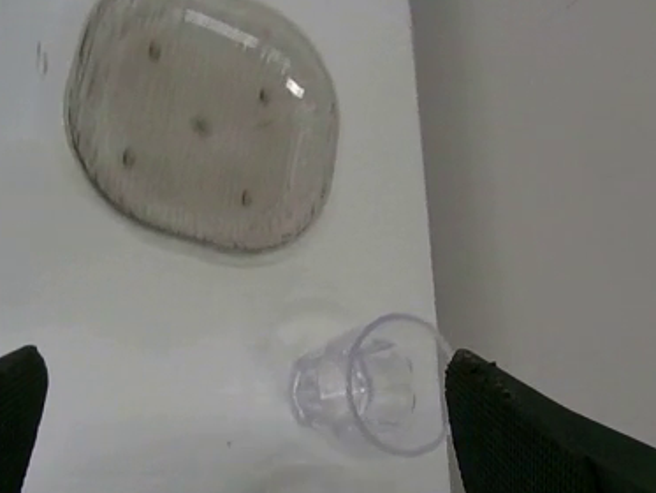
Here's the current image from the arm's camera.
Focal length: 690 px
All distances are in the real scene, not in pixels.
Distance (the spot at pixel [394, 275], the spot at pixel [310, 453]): 11.5 cm
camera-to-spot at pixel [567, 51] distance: 38.7 cm
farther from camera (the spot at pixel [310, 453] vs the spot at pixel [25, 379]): the spot at pixel [310, 453]
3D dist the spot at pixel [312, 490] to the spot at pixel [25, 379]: 24.4 cm
